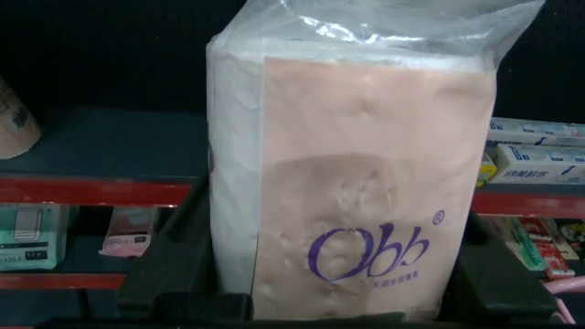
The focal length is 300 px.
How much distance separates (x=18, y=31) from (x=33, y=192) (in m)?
0.24

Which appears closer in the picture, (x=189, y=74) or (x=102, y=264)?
(x=189, y=74)

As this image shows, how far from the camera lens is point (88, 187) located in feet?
1.33

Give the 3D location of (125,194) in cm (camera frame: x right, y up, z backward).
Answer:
(-22.9, -4.0, -41.5)

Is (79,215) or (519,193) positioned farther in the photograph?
(79,215)

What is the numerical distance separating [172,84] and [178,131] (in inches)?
3.21

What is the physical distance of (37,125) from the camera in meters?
0.45

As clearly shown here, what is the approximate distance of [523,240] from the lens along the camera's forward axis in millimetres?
846

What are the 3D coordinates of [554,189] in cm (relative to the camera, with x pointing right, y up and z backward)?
(40.1, -3.6, -45.2)

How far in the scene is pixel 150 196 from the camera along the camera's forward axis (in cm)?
42.0

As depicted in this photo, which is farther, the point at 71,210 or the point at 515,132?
the point at 71,210

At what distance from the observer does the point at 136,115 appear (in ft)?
1.63

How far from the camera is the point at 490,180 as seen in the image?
443 mm

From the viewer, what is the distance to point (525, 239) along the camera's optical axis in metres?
0.85

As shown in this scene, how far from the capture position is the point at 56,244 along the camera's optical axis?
731 mm

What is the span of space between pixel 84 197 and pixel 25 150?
11.5 cm

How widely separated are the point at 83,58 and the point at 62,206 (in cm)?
47.1

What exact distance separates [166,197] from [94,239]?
1.672 ft

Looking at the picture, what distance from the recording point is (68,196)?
0.41 m

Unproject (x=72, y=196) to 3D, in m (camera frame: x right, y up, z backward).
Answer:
(-0.297, -0.041, -0.407)

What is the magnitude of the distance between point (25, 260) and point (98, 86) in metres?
0.53
